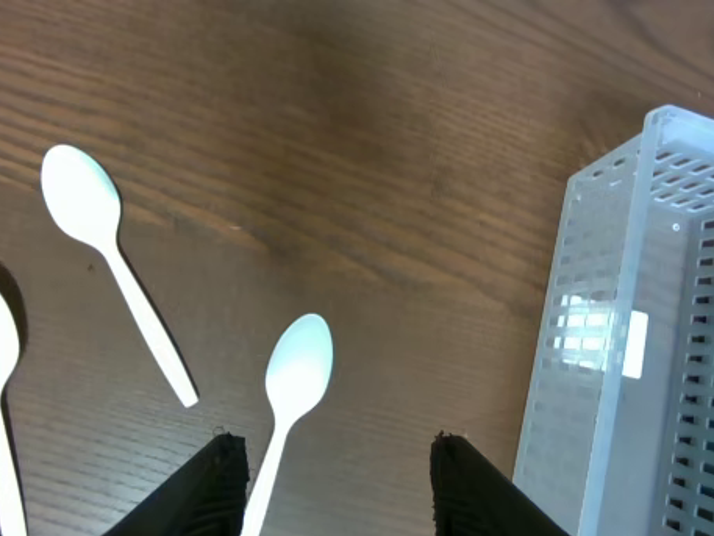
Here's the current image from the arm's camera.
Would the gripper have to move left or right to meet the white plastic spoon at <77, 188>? left
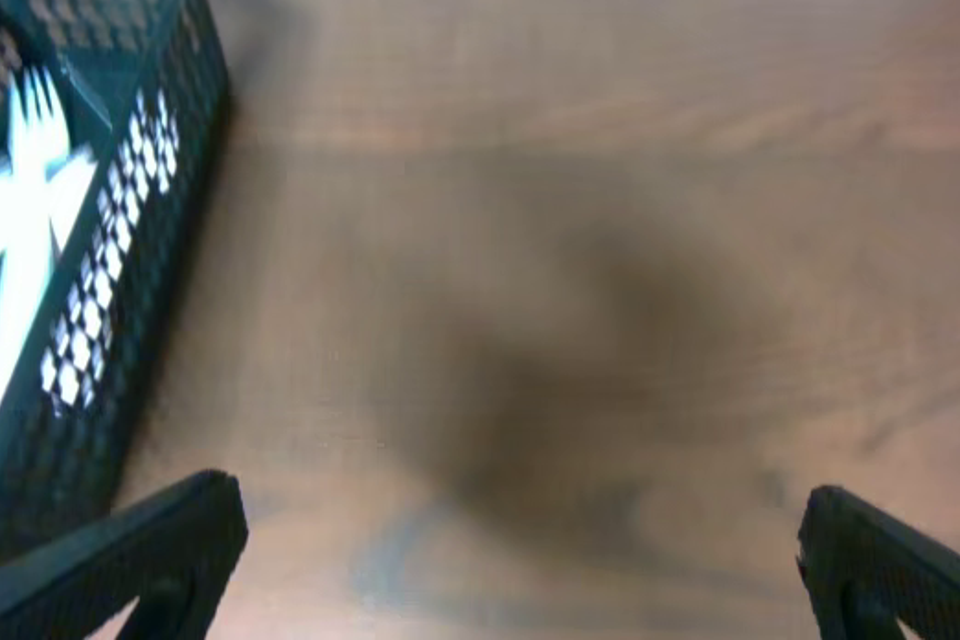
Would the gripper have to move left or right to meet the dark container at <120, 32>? left
